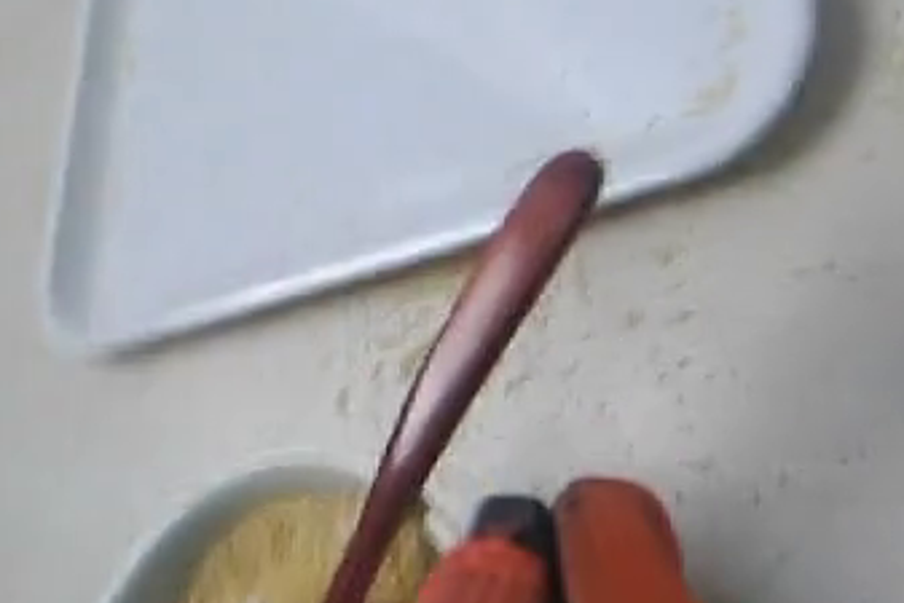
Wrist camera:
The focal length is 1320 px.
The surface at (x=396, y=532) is 5.5 cm above the table.
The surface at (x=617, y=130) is 0.0 cm above the table.
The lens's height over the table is 25.3 cm.
